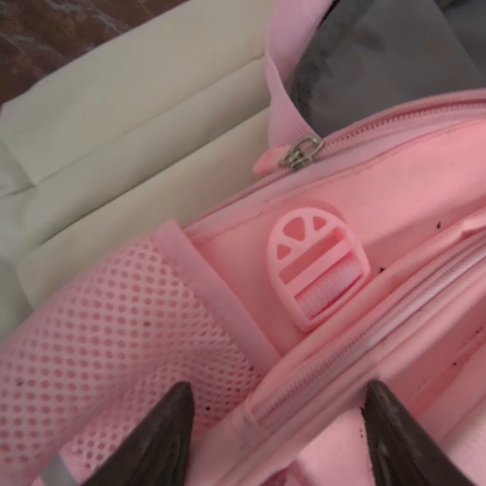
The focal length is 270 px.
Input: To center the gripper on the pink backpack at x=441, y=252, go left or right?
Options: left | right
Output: right
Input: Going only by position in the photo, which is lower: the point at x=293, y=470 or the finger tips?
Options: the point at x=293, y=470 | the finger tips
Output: the point at x=293, y=470
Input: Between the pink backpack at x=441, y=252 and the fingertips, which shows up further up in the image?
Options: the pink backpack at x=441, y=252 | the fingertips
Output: the pink backpack at x=441, y=252
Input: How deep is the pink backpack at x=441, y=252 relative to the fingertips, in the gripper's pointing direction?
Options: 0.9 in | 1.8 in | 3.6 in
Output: 0.9 in
